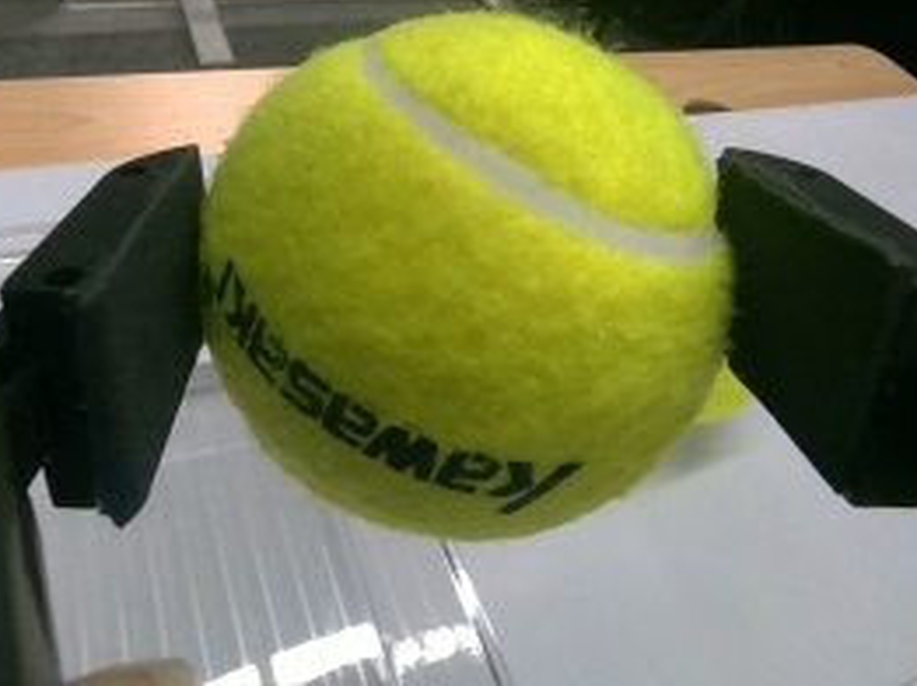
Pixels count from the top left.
**Tell me the width of the tennis ball in the real world.**
0.067 m

**Depth estimate for the tennis ball, please.**
0.081 m

